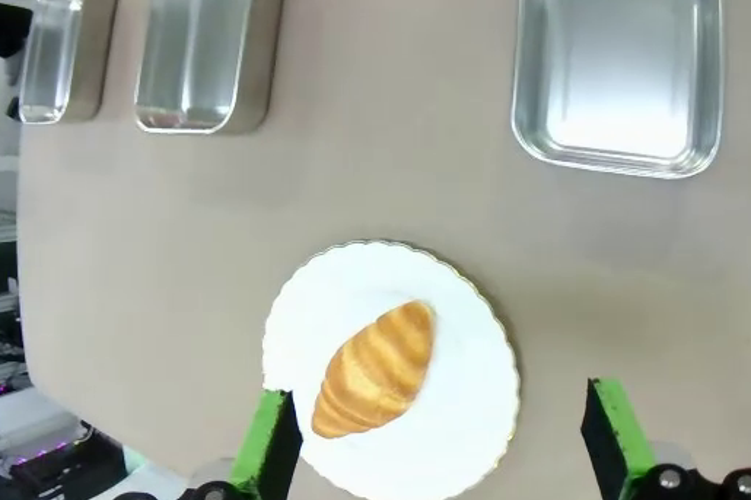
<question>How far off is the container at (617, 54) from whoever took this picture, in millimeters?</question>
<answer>328 mm, roughly.</answer>
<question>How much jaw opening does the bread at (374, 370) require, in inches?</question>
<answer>I'd put it at 2.7 in.</answer>
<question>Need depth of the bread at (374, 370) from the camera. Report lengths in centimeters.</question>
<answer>37.9 cm from the camera.</answer>
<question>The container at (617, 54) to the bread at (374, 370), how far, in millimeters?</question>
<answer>I get 285 mm.</answer>
